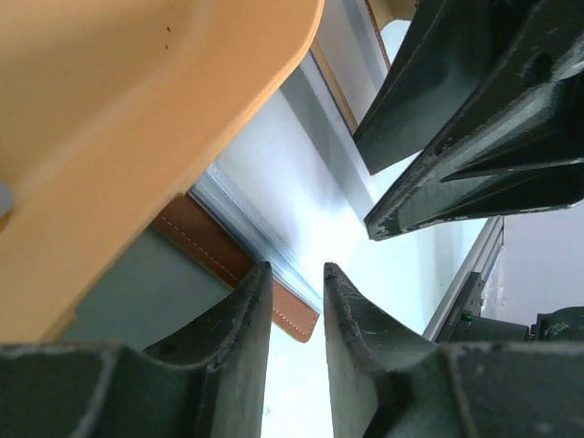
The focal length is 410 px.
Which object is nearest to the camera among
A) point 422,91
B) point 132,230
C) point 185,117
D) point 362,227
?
point 132,230

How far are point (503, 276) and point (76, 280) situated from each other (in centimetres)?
72.6

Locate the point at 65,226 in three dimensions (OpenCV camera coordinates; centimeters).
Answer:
(-3.9, 0.1, 7.0)

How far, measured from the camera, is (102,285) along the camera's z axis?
0.103 metres

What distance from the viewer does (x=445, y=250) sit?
1.218 ft

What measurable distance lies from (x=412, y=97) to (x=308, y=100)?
0.143 ft

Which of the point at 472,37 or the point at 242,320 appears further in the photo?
the point at 472,37

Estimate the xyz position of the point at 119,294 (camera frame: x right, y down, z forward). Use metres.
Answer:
(-0.046, 0.020, 0.108)

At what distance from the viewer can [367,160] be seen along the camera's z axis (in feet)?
0.597

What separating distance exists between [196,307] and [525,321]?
710 millimetres

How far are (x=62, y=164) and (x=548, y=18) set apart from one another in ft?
0.415

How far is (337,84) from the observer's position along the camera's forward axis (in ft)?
0.569

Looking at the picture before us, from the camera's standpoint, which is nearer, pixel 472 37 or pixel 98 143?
pixel 98 143

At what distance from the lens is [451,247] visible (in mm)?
388

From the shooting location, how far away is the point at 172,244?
120 mm

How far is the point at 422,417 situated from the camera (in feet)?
0.137

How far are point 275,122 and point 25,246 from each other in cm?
9.2

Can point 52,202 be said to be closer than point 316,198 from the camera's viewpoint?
Yes

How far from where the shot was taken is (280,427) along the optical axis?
174 mm

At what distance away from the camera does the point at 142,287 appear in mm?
113

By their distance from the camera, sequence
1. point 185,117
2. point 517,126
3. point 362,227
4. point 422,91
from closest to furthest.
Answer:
point 185,117, point 517,126, point 422,91, point 362,227

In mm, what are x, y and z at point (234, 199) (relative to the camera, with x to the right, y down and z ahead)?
(-19, -6, 133)

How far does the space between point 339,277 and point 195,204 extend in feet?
0.159
